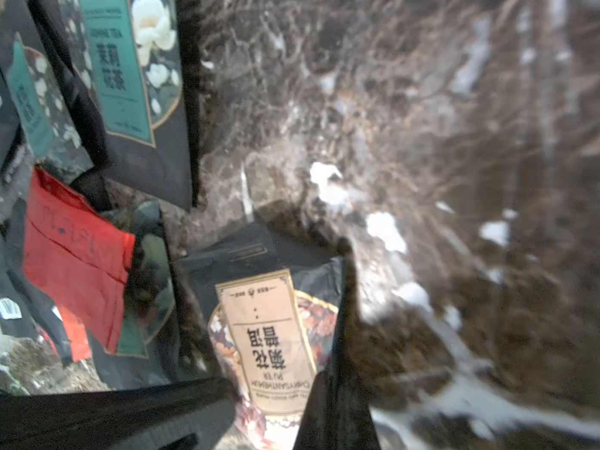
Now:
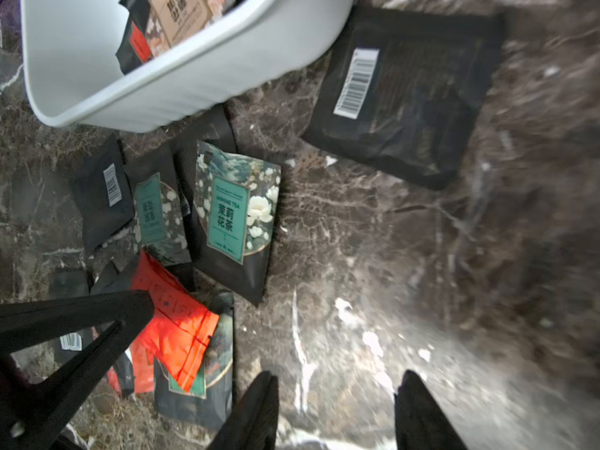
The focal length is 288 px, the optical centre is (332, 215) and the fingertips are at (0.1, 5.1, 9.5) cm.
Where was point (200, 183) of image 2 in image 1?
[71, 27]
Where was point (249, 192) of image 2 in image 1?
out of view
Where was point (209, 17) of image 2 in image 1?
out of view
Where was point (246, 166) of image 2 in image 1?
out of view
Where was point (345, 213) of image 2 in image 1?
out of view
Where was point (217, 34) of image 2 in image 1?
out of view
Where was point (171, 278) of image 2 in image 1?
[74, 197]
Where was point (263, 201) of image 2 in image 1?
[154, 6]
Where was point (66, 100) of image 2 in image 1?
out of view
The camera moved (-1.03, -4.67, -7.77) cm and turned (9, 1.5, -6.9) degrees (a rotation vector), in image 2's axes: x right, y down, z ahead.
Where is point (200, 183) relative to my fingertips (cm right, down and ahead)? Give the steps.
Same point in image 1: (71, 27)
Lens distortion: small
Corrected for the turn = (71, 27) rotated by (-9, -1.5, 6.9) degrees = (102, 55)
Shift in y = 55 − 183 = -128 px
Pixels from centre = 55 − 215 = -160 px
Depth = (focal length × move down − pixels from centre × move ahead) ÷ shift = (288 × (-4.67) − (-160) × (-7.77)) ÷ (-128) = (-1344.96 − 1243.2) ÷ (-128) = -2588.16 ÷ (-128) = 20.2 cm
Right of the camera ≈ -9.3 cm
Down from the camera ≈ -2.1 cm
From the fingertips = (right, down, depth) − fingertips = (-9.3, -2.1, 20.2) − (0.1, 5.1, 9.5) = (-9.4, -7.2, 10.7) cm
Would the fingertips close on that exact spot? no
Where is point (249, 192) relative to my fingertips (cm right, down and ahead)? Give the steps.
Same point in image 1: out of view, so can't triangulate
Depth by eye ≈ 18.1 cm
Right of the camera = (x − centre x) × depth ÷ focal length = (249 − 332) × 18.1 ÷ 288 = -5.2 cm
Down from the camera = (y − centre y) × depth ÷ focal length = (192 − 215) × 18.1 ÷ 288 = -1.4 cm
From the fingertips = (right, down, depth) − fingertips = (-5.2, -1.4, 18.1) − (0.1, 5.1, 9.5) = (-5.3, -6.5, 8.6) cm
Would the fingertips close on that exact spot? no
